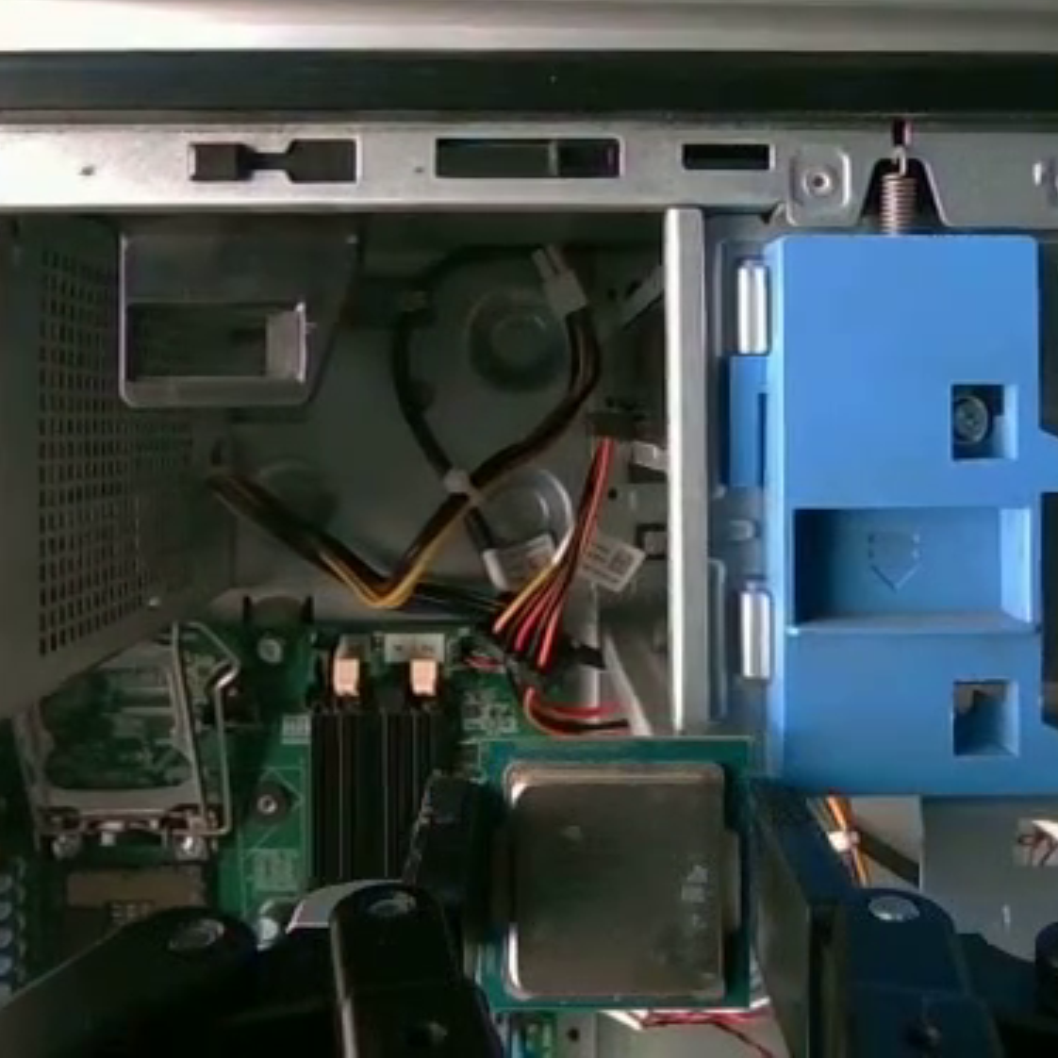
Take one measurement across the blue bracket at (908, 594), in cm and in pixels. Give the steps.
Actual size ≈ 8.1 cm
Endpoints: (905, 237), (911, 792)
Size in the image = √((911 - 905)² + (792 - 237)²) = 555 px
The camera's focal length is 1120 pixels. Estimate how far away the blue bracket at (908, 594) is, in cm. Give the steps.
Distance = focal length × actual size / size in the image = 1120 × 8.1 / 555 = 16.3 cm
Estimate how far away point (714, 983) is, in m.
0.152
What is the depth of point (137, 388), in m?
0.175
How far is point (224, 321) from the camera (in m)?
0.180
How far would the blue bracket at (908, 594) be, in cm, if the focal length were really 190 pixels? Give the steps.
Distance = focal length × actual size / size in the image = 190 × 8.1 / 555 = 2.8 cm
